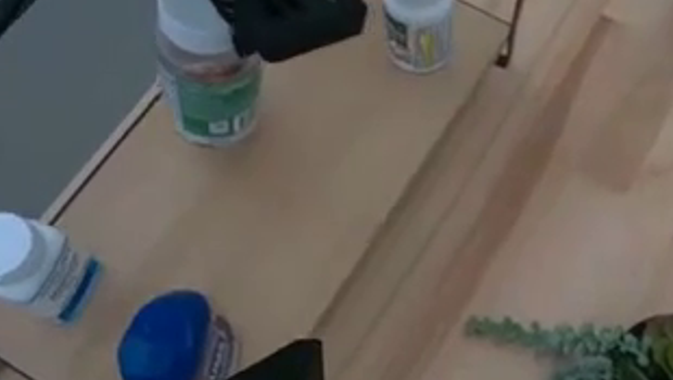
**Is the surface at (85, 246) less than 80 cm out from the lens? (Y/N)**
Y

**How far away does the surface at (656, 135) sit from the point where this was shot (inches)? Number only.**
21.7

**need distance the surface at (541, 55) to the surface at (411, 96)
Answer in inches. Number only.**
5.5

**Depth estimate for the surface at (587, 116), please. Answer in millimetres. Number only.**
566

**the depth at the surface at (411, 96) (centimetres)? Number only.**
53.8

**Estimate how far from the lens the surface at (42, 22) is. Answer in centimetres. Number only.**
171.8

